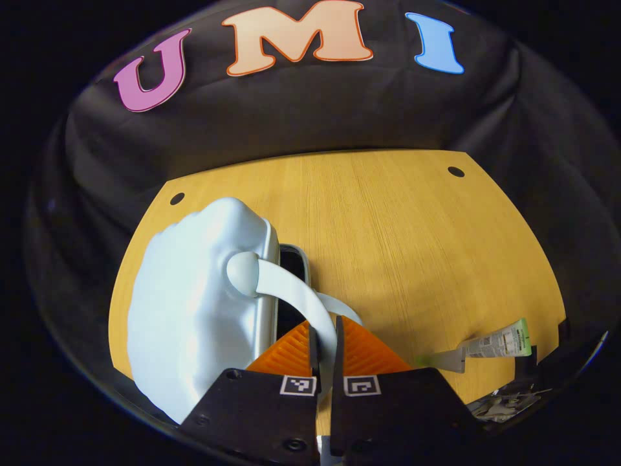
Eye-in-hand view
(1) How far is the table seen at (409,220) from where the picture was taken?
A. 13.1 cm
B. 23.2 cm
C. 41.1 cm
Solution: C
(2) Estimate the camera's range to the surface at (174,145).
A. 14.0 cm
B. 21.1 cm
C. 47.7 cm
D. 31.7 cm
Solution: C
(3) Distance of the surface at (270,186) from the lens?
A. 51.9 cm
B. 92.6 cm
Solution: A
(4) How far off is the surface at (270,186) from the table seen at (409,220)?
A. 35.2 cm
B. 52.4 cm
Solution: A
